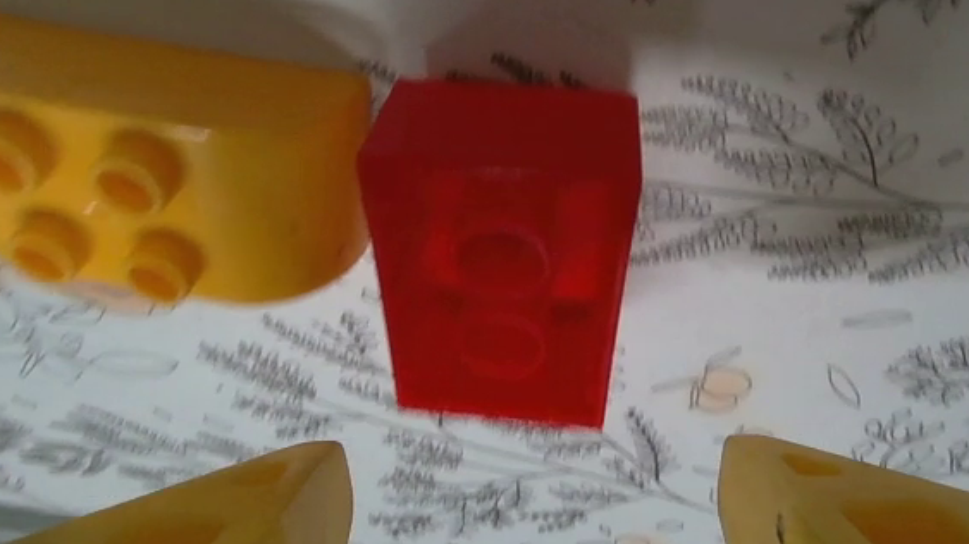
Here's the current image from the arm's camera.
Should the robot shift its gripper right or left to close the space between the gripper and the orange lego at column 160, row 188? left
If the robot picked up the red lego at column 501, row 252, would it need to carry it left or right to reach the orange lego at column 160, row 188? left
